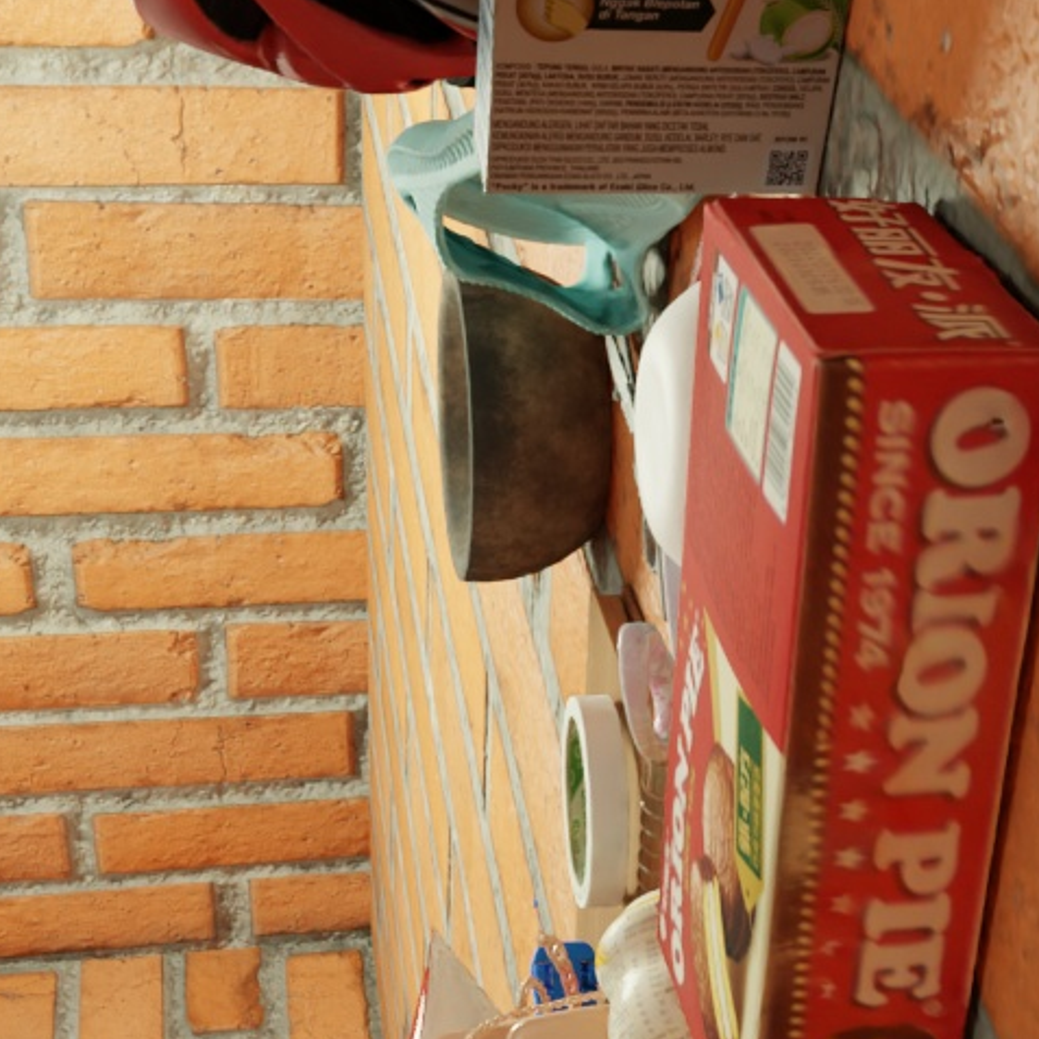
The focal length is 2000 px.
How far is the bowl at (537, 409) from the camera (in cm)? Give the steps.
Edge pixels: (505, 291), (505, 581)
Physical size parallel to the image plane ≈ 14.7 cm
Size in pixels = 581 - 291 = 290 px
Depth = focal length * physical size / size in pixels = 2000 * 14.7 / 290 = 101.4 cm
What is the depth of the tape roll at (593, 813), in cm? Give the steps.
Edge pixels: (595, 693), (602, 906)
Physical size parallel to the image plane ≈ 9.4 cm
Size in pixels = sqrt((602 - 595)^2 + (906 - 693)^2) = 213 px
Depth = focal length * physical size / size in pixels = 2000 * 9.4 / 213 = 88.3 cm
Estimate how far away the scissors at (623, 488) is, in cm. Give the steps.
Edge pixels: (607, 340), (650, 620)
Physical size parallel to the image plane ≈ 12.3 cm
Size in pixels = sqrt((650 - 607)^2 + (620 - 340)^2) = 283 px
Depth = focal length * physical size / size in pixels = 2000 * 12.3 / 283 = 86.9 cm
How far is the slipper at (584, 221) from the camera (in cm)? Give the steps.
Edge pixels: (387, 160), (653, 253)
Physical size parallel to the image plane ≈ 11.4 cm
Size in pixels = sqrt((653 - 387)^2 + (253 - 160)^2) = 282 px
Depth = focal length * physical size / size in pixels = 2000 * 11.4 / 282 = 80.9 cm
